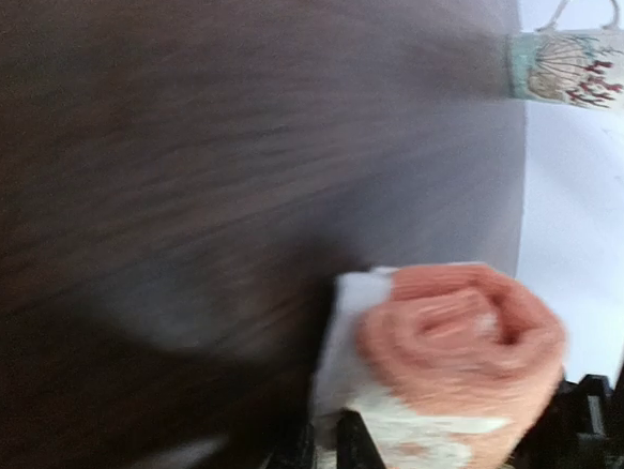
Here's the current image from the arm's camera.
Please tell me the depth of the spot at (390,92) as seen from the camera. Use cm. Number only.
11
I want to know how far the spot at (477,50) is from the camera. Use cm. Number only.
20
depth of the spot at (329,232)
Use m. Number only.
0.10
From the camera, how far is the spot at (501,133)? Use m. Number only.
0.28
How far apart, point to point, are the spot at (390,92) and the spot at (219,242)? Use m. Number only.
0.08
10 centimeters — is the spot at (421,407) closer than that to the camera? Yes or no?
Yes
